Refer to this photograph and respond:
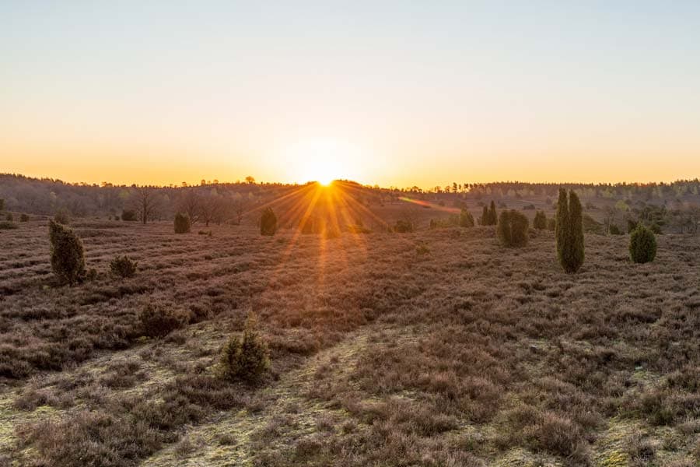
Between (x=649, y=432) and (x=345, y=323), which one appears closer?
(x=649, y=432)

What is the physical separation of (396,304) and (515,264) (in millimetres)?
14064

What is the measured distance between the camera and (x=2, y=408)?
9.70 m

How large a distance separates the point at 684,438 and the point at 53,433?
11.9m

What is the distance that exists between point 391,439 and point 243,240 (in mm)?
43162

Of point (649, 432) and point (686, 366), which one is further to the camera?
point (686, 366)

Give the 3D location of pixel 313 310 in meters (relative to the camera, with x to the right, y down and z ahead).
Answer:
(-1.80, 3.74, 19.41)

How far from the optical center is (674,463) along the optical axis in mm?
6160

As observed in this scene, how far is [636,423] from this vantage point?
26.2 ft

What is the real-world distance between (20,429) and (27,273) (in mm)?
21308

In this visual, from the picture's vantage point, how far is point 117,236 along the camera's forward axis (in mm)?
48719

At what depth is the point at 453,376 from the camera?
1073 centimetres

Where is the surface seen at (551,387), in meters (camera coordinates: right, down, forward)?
(5.08, 3.88, 10.05)

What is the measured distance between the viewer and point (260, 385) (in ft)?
37.3

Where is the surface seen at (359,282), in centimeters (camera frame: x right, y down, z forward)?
(64, 319, 2609)

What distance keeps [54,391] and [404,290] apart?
17.5 meters

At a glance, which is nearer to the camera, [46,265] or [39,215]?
[46,265]

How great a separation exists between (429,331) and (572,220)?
1721cm

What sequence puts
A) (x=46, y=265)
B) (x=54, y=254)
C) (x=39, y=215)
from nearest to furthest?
(x=54, y=254) → (x=46, y=265) → (x=39, y=215)

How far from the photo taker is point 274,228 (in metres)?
57.4

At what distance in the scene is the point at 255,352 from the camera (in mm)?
11984

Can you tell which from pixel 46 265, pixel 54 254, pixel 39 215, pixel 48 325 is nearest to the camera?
pixel 48 325

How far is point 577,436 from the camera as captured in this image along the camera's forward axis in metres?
7.56
